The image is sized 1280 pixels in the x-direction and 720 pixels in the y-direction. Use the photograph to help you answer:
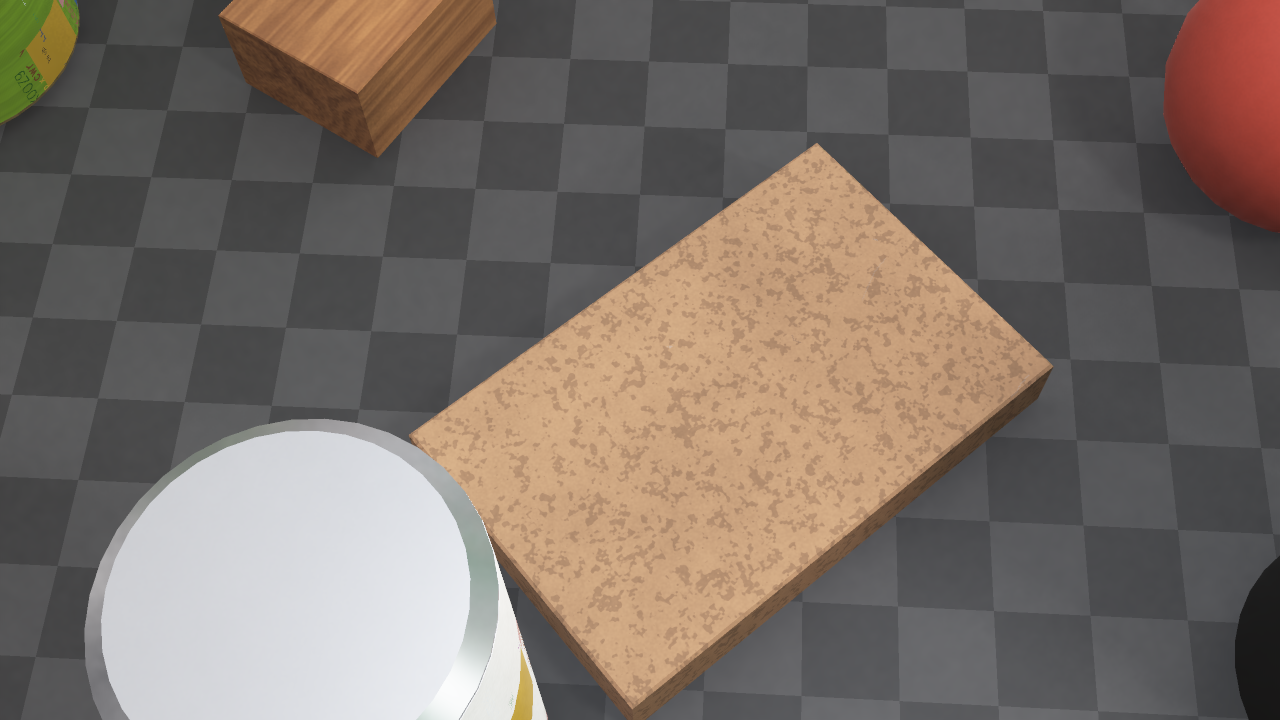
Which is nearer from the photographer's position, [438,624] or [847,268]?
[438,624]

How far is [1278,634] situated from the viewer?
0.327m

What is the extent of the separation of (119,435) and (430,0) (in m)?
0.141

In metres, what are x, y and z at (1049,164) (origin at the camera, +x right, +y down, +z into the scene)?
(0.113, -0.054, 0.416)

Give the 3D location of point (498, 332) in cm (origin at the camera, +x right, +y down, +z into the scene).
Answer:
(-3.7, -0.7, 39.7)

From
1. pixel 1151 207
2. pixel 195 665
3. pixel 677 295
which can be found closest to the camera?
pixel 195 665

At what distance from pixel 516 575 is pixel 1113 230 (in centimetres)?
18.5

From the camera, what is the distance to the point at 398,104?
0.417 m

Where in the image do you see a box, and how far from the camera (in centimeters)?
(729, 426), 36.1 centimeters

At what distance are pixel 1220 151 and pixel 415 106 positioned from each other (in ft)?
0.700

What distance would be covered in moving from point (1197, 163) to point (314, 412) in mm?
232

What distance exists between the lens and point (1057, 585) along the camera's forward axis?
1.188ft

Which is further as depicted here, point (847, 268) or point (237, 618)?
point (847, 268)

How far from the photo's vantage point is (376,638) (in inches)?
9.24

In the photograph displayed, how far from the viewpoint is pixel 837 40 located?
437 millimetres

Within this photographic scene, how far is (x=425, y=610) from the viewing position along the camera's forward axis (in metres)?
0.236

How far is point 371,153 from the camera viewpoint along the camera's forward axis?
16.60 inches

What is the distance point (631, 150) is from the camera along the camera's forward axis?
42.1cm
